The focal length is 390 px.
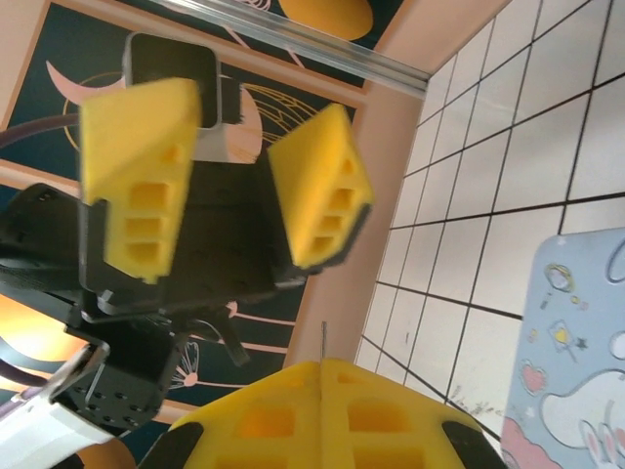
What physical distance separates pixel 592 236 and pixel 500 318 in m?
0.181

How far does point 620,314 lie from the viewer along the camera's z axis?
0.543 feet

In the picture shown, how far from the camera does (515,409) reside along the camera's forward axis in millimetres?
208

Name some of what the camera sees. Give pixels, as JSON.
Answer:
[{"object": "key", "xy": [323, 342]}]

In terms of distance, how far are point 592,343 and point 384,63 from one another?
0.724 m

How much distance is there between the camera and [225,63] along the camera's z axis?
0.755 meters

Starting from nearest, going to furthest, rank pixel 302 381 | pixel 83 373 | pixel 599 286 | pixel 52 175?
1. pixel 302 381
2. pixel 599 286
3. pixel 83 373
4. pixel 52 175

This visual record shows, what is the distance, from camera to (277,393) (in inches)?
2.89

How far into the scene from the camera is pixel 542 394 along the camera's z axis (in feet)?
0.635

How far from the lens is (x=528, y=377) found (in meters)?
0.206

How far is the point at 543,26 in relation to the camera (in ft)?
1.358

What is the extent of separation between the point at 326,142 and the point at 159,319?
0.468 feet

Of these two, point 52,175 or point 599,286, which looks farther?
point 52,175

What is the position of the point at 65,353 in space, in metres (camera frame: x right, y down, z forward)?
(-0.450, 0.209, 0.697)

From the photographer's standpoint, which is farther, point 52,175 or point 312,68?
point 312,68

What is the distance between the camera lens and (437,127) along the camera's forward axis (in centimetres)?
62.2

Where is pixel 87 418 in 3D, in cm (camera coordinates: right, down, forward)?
(-15.2, 12.2, 25.9)

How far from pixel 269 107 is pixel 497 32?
1.382ft
